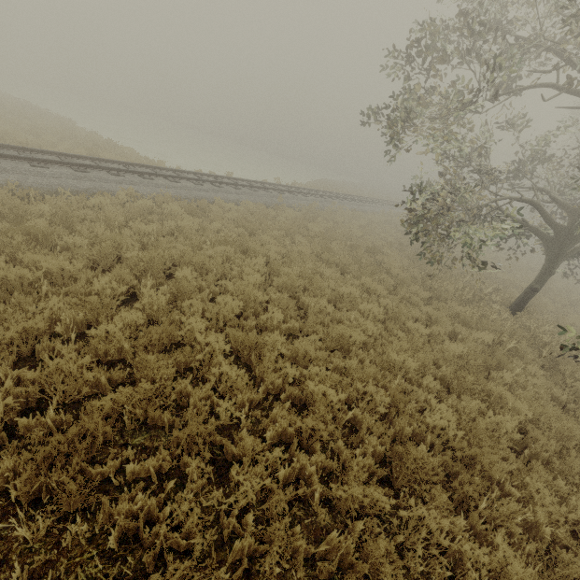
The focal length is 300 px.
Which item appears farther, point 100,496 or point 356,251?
point 356,251

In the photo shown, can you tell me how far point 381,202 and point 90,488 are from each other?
31570mm

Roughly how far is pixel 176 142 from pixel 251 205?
33957 millimetres

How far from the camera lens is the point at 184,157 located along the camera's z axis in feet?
97.1

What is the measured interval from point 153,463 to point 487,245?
8770 mm

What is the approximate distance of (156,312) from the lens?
5.73 metres

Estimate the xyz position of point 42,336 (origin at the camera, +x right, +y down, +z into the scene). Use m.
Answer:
(-3.92, 0.74, 4.79)

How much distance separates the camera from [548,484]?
4789 mm

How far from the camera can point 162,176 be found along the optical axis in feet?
44.9

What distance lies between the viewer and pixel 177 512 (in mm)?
2981

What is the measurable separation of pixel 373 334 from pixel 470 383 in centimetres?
216

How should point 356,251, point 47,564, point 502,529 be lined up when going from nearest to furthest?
point 47,564
point 502,529
point 356,251

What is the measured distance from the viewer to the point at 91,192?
33.6ft

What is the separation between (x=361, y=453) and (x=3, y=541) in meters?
3.91

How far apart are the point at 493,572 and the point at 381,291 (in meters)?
6.69

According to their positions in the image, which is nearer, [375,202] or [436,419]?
[436,419]

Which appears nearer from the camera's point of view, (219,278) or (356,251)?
(219,278)

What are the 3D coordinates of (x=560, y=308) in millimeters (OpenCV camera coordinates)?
(12317, 839, 13455)

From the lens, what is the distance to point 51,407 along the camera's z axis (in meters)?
3.62

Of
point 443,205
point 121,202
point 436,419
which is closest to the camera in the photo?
point 436,419

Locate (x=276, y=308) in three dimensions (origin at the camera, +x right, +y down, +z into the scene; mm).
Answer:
(-279, 398, 6453)

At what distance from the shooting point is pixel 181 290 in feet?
21.3
